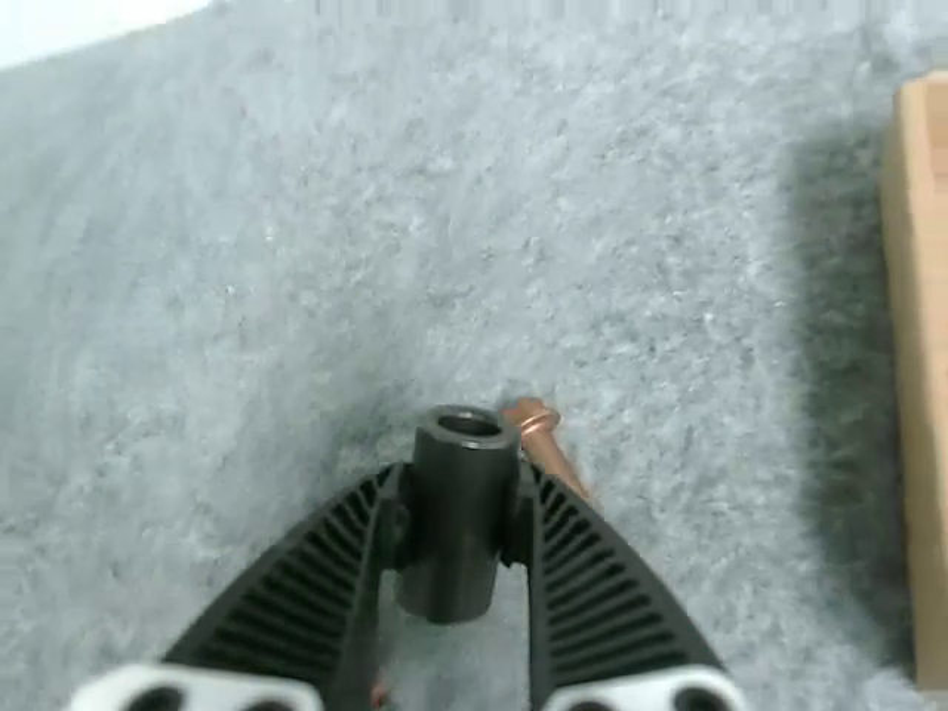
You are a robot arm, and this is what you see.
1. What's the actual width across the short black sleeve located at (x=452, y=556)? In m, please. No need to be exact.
0.02 metres.
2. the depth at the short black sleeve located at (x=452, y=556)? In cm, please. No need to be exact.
11 centimetres.
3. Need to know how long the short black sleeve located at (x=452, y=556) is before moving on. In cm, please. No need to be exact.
4 centimetres.
